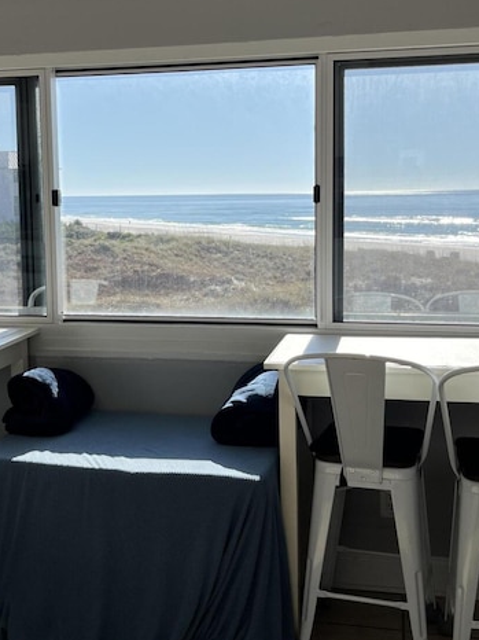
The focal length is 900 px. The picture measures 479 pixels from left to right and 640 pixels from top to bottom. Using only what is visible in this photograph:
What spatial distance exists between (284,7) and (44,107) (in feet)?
3.44

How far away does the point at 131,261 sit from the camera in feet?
12.1

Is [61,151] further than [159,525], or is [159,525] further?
[61,151]

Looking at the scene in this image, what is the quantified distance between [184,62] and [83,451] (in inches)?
60.4

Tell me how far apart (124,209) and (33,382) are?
85cm

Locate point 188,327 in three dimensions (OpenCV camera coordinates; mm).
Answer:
(-203, 28, 3577)

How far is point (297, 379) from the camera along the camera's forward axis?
2.91 meters

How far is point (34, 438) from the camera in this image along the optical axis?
3.21 metres

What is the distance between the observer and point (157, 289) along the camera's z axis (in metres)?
3.70

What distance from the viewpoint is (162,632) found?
2859 mm

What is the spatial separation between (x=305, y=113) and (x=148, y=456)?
1.45m

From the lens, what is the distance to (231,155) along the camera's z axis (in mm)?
3557

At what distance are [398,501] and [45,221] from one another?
1827mm

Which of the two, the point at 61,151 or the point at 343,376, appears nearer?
the point at 343,376

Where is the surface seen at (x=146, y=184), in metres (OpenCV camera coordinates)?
(-0.38, -0.55, 3.64)

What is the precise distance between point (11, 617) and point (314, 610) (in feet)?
3.21

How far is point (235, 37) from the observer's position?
3.38 m

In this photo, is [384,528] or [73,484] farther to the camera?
[384,528]

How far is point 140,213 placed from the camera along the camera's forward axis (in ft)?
12.0

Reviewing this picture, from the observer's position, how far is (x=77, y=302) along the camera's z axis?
12.3 ft

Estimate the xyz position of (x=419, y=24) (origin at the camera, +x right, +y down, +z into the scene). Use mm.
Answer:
(653, -1077, 3256)
